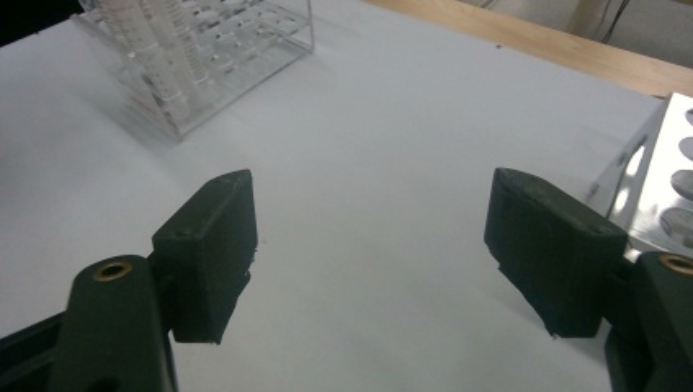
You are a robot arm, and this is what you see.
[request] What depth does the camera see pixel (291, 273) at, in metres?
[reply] approximately 0.205 metres
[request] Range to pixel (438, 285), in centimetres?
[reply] approximately 19.8 centimetres
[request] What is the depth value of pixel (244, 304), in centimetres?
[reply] approximately 19.5 centimetres
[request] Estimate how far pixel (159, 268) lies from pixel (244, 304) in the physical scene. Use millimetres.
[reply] approximately 133 millimetres
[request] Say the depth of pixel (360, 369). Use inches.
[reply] approximately 6.8 inches
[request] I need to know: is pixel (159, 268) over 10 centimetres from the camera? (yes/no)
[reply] no
